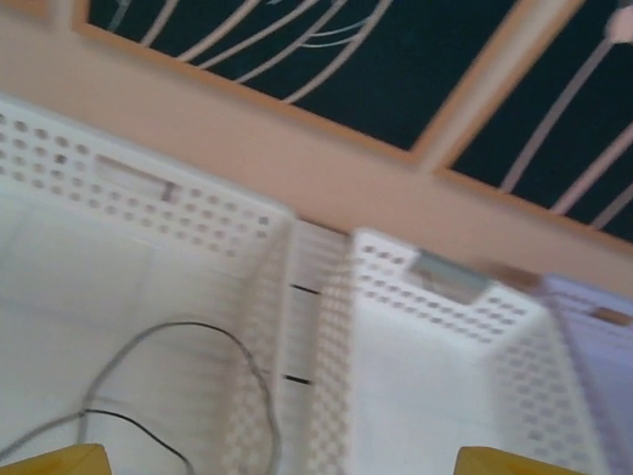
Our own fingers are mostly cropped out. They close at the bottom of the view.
how much to nudge the hand left or right for the white basket at (x=424, y=375) 135 mm right
how far forward must the claw go to be level with the white basket at (x=424, y=375) 294 mm
